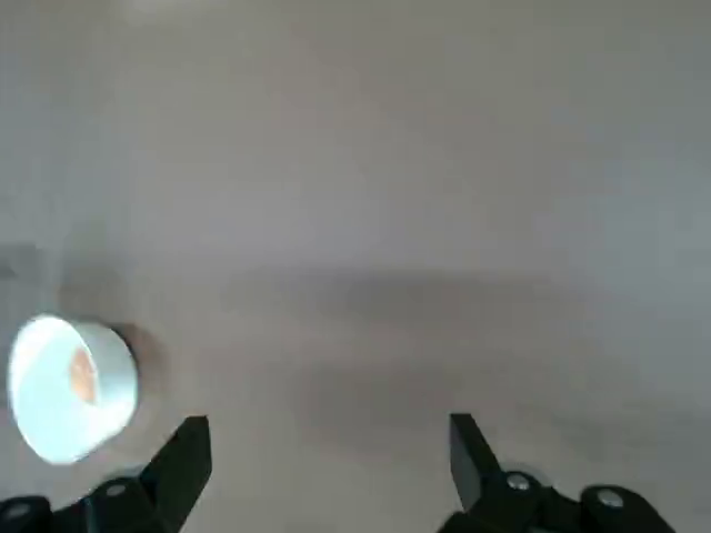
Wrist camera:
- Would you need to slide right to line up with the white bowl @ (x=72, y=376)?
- no
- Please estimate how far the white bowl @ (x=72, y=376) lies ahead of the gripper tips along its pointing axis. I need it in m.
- Something like 0.232 meters.
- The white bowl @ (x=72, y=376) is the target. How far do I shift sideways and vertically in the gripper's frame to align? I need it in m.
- The gripper should go 0.256 meters to the left and 0.074 meters down.
